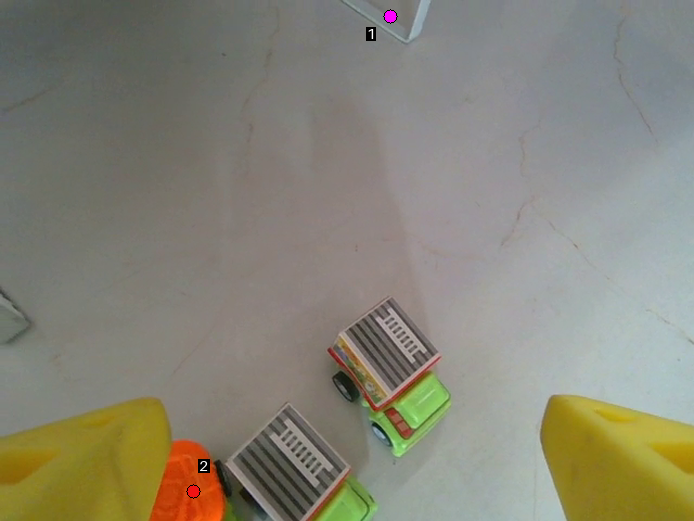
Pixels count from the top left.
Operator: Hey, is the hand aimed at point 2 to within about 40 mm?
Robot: No
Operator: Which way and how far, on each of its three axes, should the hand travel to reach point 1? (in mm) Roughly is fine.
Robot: Right by 27 mm, then up by 98 mm, then forward by 280 mm
